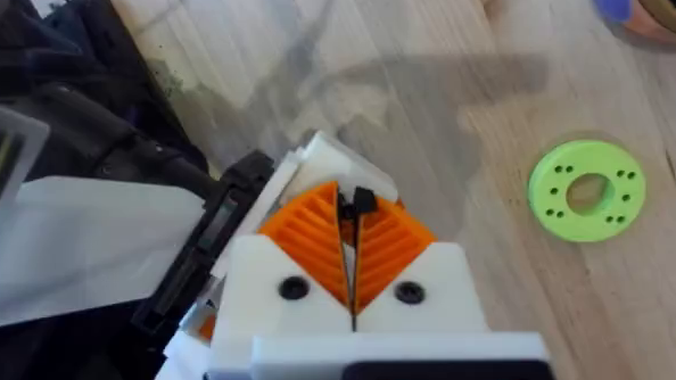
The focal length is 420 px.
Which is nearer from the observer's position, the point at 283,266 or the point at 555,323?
the point at 283,266

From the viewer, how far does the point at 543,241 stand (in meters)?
0.381

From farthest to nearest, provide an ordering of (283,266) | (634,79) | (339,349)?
1. (634,79)
2. (283,266)
3. (339,349)

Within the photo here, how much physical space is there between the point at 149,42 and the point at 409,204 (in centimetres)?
28.3

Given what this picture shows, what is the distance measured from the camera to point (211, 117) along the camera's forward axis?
0.394m

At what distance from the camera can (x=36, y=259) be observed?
146 millimetres

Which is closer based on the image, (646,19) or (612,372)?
(646,19)

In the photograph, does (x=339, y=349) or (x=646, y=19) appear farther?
(x=646, y=19)

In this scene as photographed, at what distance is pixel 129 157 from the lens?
21.0 centimetres

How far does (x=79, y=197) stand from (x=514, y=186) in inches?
13.15

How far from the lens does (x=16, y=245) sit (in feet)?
0.447

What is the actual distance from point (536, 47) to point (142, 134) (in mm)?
305

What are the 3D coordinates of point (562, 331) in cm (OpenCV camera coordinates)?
(21.7, 13.7, 40.2)

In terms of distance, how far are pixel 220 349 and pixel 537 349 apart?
0.271 feet

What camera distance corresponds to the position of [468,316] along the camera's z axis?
12.6cm

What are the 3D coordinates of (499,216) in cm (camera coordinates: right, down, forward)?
(14.8, 2.4, 38.0)

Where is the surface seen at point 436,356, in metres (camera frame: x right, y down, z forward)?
(0.024, 0.041, 0.103)

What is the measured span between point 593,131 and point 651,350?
0.223m

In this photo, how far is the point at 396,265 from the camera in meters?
0.155

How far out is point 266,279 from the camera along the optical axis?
0.466 feet

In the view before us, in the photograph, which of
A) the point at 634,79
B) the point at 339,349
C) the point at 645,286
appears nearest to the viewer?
the point at 339,349

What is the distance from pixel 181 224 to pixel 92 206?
0.155 feet

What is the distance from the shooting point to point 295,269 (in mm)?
146
